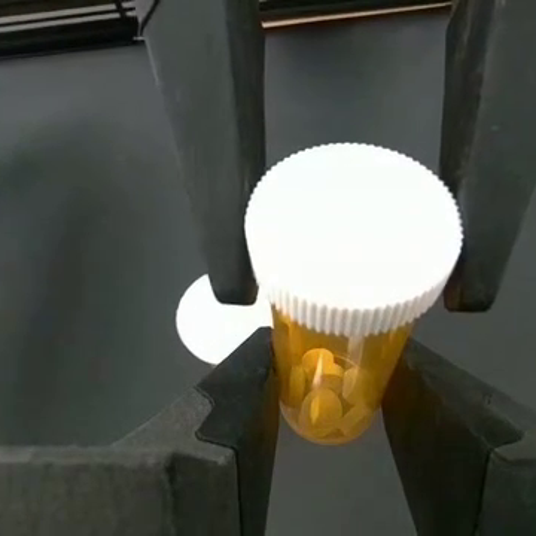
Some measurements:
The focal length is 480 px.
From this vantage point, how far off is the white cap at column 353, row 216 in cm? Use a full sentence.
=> From the viewpoint of this photo, the white cap at column 353, row 216 is 6.0 cm away.
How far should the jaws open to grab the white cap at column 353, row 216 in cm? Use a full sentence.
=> The width across the white cap at column 353, row 216 works out to 2.6 cm.
